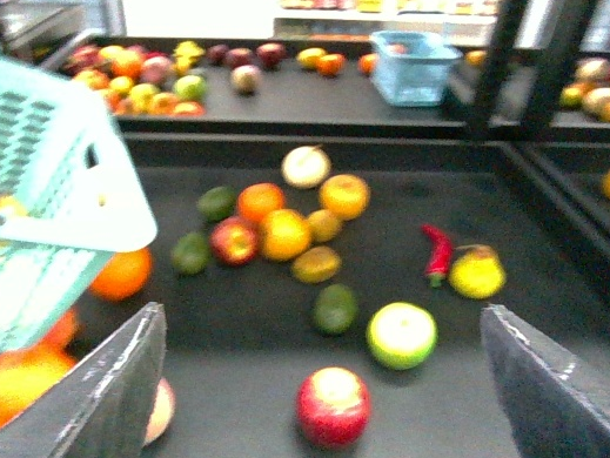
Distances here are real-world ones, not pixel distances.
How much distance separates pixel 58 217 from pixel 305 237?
0.383 metres

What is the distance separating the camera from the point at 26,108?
0.510 metres

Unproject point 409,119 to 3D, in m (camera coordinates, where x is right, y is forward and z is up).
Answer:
(0.295, 1.333, 0.312)

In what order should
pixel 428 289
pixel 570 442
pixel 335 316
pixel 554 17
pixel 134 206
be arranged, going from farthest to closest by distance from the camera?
1. pixel 554 17
2. pixel 428 289
3. pixel 335 316
4. pixel 134 206
5. pixel 570 442

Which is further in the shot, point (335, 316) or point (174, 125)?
point (174, 125)

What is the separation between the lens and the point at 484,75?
1048mm

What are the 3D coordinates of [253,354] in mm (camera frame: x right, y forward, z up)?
(-70, 627, -167)

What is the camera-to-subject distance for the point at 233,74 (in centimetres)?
154.7

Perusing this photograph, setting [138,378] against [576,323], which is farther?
[576,323]

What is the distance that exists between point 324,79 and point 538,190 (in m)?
0.842

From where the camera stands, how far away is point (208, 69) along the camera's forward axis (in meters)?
1.565

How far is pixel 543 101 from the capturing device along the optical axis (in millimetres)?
1088

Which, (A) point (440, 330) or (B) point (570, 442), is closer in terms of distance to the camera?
(B) point (570, 442)

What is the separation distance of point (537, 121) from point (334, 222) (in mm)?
615

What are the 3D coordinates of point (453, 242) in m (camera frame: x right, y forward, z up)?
(0.271, 0.874, -0.025)

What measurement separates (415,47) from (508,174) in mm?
706

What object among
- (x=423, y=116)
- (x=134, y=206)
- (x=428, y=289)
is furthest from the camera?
(x=423, y=116)

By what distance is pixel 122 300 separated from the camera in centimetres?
68.4

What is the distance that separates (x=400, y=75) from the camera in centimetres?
135.3

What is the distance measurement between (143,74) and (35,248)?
1.177m

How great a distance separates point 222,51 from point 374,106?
61.0 centimetres

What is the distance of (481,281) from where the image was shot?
0.735 meters

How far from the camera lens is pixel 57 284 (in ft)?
1.259
